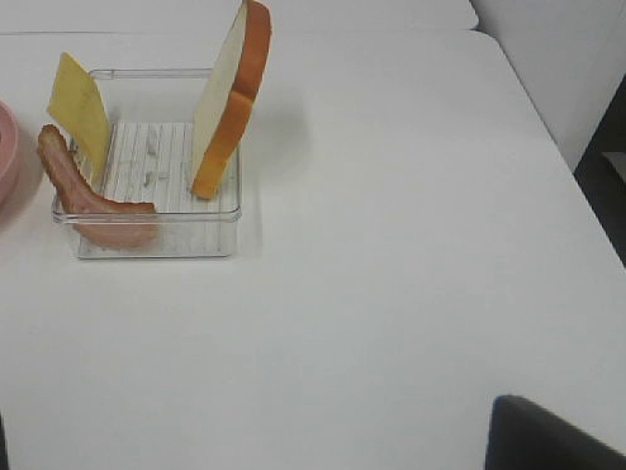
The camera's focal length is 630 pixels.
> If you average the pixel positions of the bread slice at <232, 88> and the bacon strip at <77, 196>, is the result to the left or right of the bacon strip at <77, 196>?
right
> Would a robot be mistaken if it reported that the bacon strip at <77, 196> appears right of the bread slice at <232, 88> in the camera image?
yes
